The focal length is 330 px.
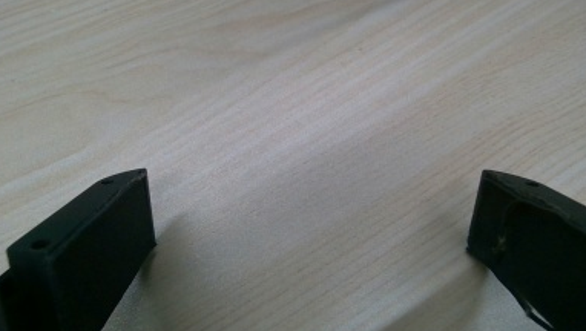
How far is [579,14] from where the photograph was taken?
0.144 metres

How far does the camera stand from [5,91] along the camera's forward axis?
12.3 centimetres

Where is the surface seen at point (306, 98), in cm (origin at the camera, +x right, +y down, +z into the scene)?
(0.5, -2.5, 12.3)

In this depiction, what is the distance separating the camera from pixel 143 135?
0.380ft

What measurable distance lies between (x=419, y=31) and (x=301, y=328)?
0.400 ft

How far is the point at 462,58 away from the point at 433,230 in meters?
0.073

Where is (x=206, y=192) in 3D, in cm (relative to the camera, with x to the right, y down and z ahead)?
(-2.8, 0.9, 10.7)

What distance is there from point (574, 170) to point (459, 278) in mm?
56

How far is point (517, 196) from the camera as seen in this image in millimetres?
71

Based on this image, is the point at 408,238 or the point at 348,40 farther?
the point at 348,40

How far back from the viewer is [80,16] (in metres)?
0.142

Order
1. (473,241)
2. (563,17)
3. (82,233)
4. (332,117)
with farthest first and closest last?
1. (563,17)
2. (332,117)
3. (473,241)
4. (82,233)

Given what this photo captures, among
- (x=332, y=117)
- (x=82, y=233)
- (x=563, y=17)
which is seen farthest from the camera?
(x=563, y=17)

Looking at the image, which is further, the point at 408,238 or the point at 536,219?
the point at 408,238

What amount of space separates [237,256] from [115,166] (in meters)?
0.052

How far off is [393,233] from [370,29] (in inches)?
3.37

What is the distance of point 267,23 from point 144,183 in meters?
0.091

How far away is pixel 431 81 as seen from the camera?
128mm

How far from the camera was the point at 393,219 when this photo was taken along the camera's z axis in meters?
0.104

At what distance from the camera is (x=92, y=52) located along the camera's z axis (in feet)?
0.434

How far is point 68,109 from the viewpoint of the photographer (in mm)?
120

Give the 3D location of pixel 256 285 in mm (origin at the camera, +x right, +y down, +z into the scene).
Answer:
(-10, 34, 95)
